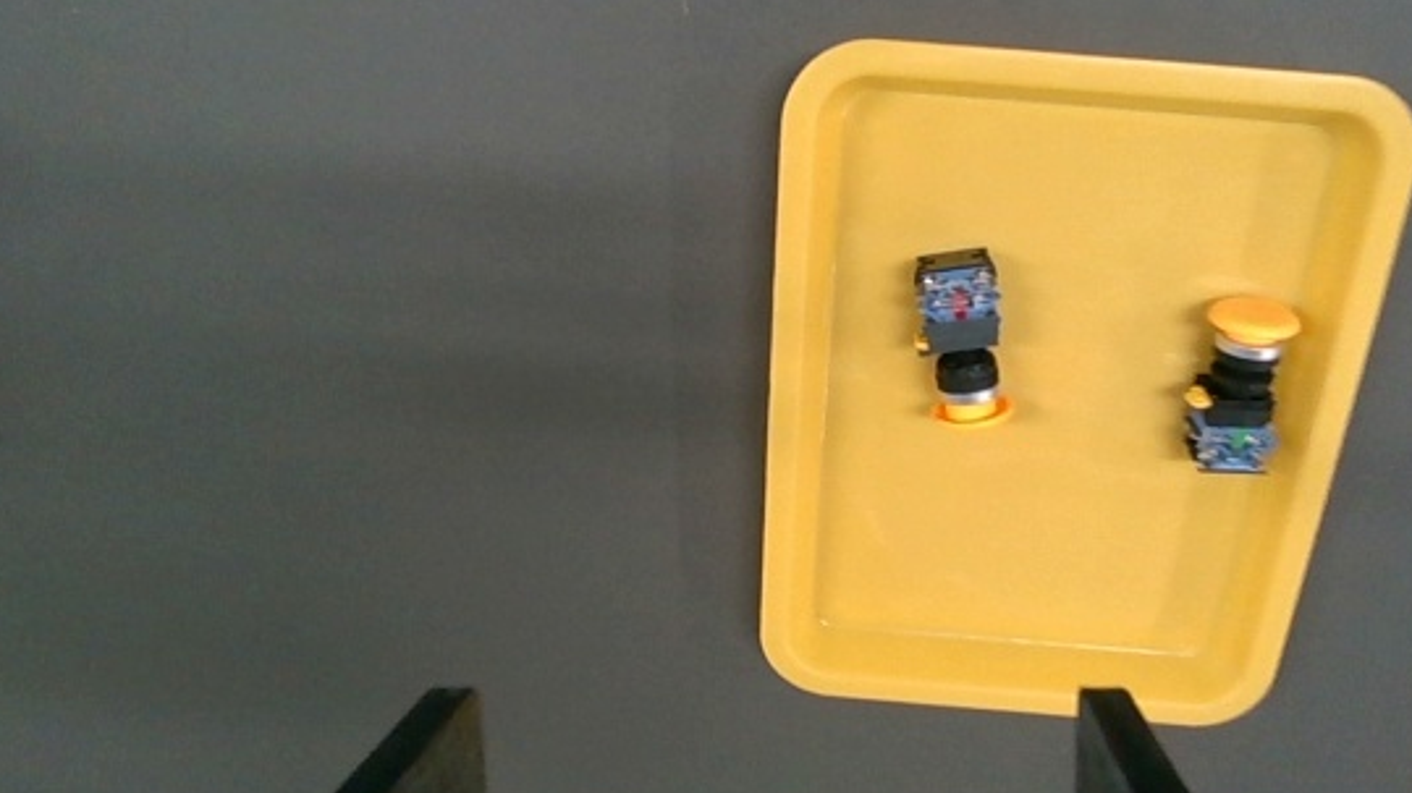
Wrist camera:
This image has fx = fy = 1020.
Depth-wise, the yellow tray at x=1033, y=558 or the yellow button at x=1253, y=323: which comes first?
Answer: the yellow button
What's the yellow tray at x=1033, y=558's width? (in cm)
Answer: around 26.4 cm
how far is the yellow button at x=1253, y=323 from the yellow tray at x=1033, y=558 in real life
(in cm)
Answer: around 16.7 cm
